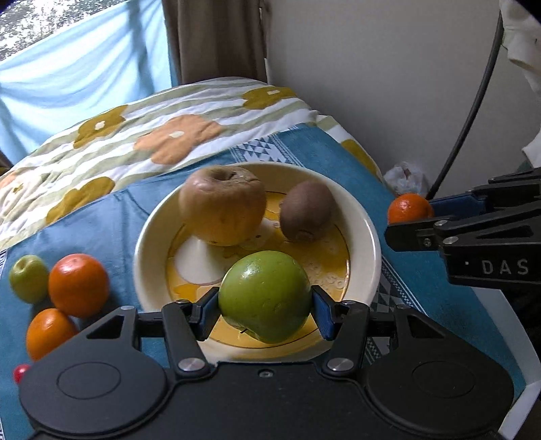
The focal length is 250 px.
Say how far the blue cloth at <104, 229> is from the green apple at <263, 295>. about 23.2 centimetres
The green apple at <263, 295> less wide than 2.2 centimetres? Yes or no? no
